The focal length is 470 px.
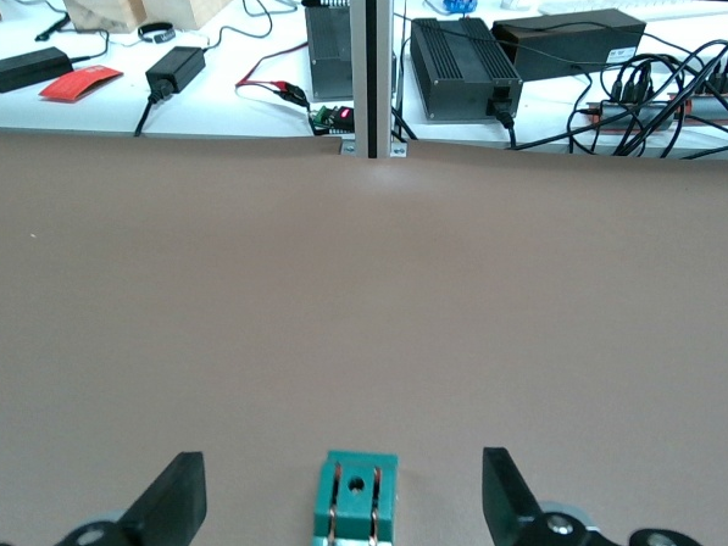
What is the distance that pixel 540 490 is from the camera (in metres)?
0.283

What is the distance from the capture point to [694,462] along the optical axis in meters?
0.292

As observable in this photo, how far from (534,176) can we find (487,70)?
177mm

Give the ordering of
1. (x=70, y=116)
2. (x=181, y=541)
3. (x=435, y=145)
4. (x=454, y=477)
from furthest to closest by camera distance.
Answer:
(x=70, y=116) > (x=435, y=145) > (x=454, y=477) > (x=181, y=541)

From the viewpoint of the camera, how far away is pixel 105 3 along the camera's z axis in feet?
2.776

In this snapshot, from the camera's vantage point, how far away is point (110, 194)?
0.512 m

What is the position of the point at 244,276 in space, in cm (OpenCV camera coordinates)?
(-10.5, 0.3, 42.0)

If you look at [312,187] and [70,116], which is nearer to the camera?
[312,187]

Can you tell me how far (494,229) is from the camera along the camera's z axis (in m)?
0.456

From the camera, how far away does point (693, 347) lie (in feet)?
1.162

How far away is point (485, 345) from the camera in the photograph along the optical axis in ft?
1.185

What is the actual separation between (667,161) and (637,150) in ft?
0.146

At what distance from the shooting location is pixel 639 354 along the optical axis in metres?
0.351

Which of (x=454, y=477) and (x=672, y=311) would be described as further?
(x=672, y=311)

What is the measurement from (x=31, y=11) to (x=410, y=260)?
3.333 feet

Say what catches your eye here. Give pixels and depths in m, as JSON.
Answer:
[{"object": "switch", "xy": [353, 511], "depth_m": 0.235}]

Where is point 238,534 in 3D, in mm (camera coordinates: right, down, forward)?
(-73, 152, 272)
